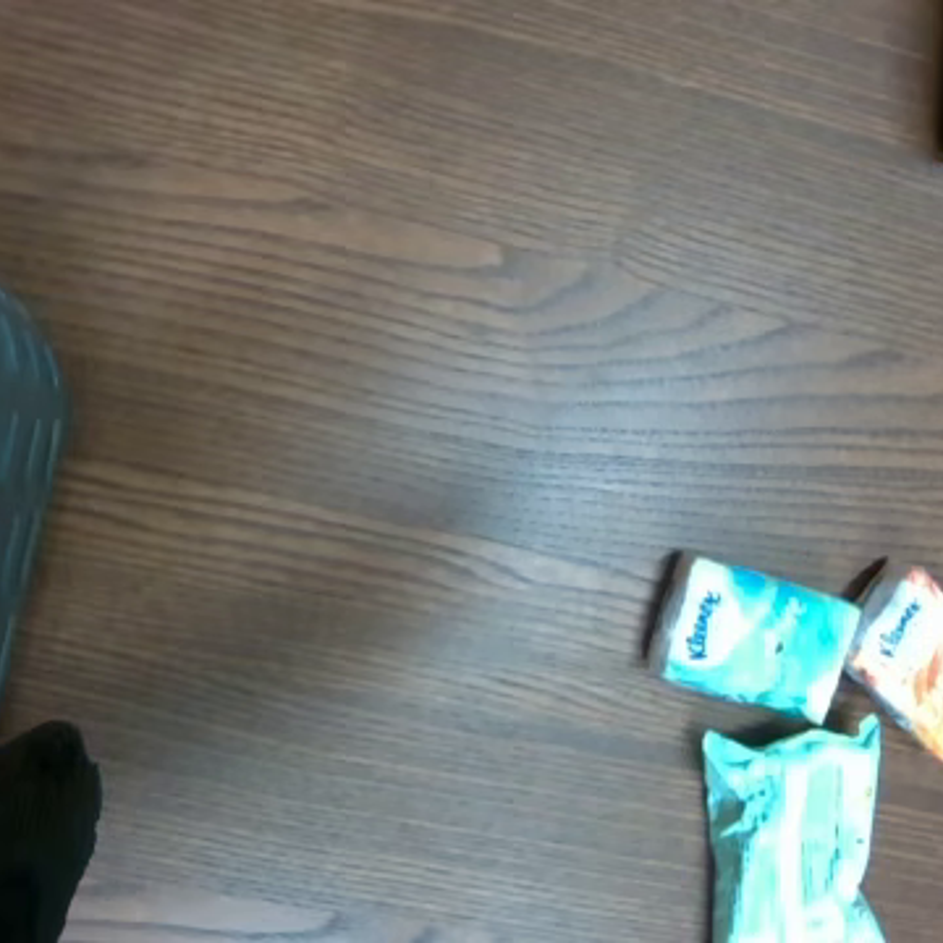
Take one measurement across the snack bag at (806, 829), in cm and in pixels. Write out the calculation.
Physical span: about 6.7 cm
Edges: (712, 831), (871, 829)
Span in pixels = sqrt((871 - 712)^2 + (831 - 829)^2) = 159 px
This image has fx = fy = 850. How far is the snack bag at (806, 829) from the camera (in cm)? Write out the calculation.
Depth = focal length * physical span / span in pixels = 850 * 6.7 / 159 = 35.8 cm
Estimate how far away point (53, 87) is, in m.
0.33
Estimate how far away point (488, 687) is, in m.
0.36
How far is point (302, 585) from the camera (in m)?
0.35
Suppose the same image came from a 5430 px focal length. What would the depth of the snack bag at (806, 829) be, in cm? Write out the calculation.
Depth = focal length * physical span / span in pixels = 5430 * 6.7 / 159 = 228.8 cm
